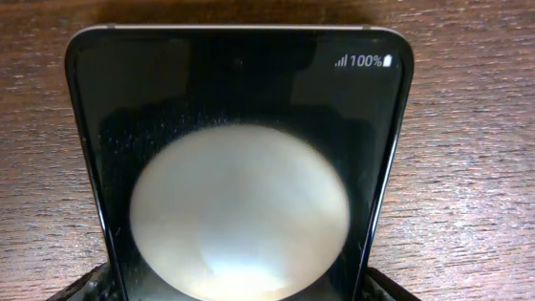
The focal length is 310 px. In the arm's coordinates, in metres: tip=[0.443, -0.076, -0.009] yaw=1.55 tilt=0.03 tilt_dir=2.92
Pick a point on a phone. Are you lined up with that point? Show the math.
Phone: pixel (240, 143)
Where the gripper would land: (241, 282)
Gap right in the image ≈ 0.000 m
Gap up in the image ≈ 0.048 m
Image right, in the arm's axes = (cos(yaw), sin(yaw)) = (cos(1.55), sin(1.55)) = (0.021, 1.000)
Image up, in the arm's axes = (-sin(yaw), cos(yaw)) = (-1.000, 0.021)
Move = gap right * image right + gap up * image up = 0.000 * (0.021, 1.000) + 0.048 * (-1.000, 0.021) = (-0.048, 0.001) m
New position = tip + move = (0.443, -0.076) + (-0.048, 0.001) = (0.395, -0.075) m
Length of the move = sqrt((-0.048)^2 + 0.001^2) = 0.048 m
Lined up (within 0.02 m)? 0.048 >= 0.02, so no
